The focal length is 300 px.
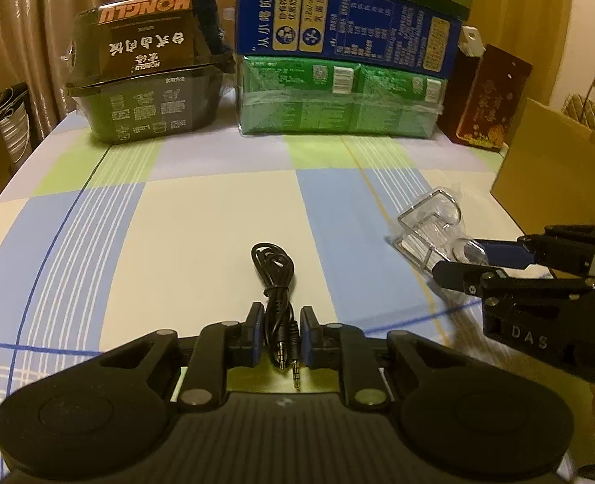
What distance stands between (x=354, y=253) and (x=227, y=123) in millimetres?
242

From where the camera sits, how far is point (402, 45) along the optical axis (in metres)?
0.28

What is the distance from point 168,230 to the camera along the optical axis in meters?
0.21

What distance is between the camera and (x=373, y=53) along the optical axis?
0.28 meters

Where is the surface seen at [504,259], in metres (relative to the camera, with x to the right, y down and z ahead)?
(0.138, 0.012, 0.162)

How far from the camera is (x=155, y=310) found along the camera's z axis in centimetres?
16.3

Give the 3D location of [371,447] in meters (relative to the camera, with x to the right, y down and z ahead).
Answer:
(0.015, 0.039, 0.046)

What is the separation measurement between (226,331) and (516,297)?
12.6cm

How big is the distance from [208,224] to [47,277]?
0.451 ft

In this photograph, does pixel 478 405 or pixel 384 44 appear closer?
pixel 478 405

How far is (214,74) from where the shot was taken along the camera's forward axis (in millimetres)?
278

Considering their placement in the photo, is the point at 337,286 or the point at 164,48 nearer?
the point at 337,286

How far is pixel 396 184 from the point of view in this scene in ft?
0.93

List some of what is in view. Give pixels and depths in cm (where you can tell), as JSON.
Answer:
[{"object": "black HONGLU food box", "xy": [145, 69], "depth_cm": 23.3}, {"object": "dark red box", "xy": [485, 101], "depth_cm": 32.7}, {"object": "coiled black audio cable", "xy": [275, 288]}, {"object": "green carton pack", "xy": [341, 101], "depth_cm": 31.3}, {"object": "blue milk box", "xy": [349, 21], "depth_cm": 25.1}, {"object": "packet", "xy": [433, 229], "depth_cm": 20.8}]

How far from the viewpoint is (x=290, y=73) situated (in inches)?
11.00

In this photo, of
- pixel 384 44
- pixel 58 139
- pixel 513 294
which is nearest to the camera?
pixel 513 294

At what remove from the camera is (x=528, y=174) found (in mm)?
236

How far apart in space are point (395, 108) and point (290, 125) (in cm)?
13.4
